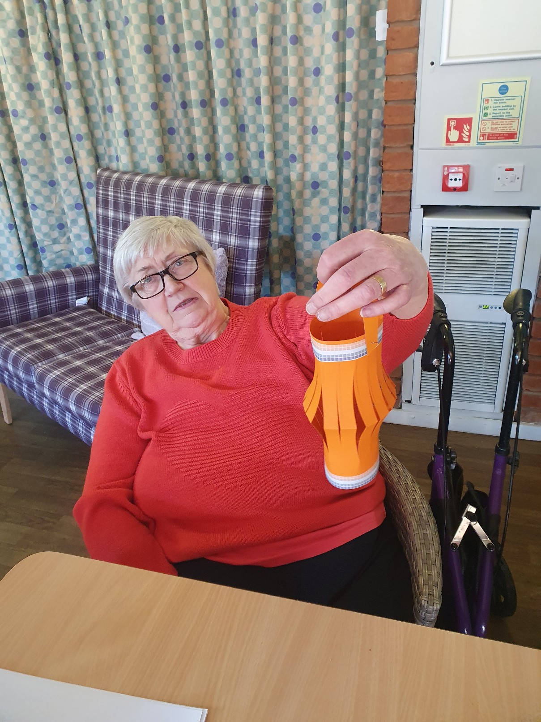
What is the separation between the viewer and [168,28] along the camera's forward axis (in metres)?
2.29

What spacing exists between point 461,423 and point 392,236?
166 centimetres

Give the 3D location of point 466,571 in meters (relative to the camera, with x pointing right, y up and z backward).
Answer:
(0.48, -0.52, -1.25)

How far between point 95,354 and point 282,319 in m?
1.33

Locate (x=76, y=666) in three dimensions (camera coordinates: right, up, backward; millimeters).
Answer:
(-227, -357, -596)

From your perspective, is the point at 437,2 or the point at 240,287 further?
the point at 240,287

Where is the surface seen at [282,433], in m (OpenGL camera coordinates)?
(0.02, -0.15, -1.05)

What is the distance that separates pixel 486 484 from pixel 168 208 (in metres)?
1.79

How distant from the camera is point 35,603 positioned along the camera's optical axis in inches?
26.8

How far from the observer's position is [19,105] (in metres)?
2.67

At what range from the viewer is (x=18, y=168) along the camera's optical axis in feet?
9.50

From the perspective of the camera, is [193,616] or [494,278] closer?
[193,616]

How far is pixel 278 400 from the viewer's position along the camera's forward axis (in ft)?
3.51

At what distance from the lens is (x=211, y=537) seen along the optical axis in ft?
3.49

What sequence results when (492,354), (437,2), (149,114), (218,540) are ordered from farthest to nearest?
1. (149,114)
2. (492,354)
3. (437,2)
4. (218,540)

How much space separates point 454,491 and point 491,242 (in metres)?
1.01

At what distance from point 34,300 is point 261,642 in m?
2.36

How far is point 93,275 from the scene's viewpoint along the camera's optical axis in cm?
276

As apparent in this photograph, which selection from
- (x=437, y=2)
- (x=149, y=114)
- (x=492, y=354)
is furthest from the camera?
(x=149, y=114)

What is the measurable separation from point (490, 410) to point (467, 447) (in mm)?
187

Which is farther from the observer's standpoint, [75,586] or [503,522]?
[503,522]

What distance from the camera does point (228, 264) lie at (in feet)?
7.18

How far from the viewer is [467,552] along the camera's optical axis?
1264 mm
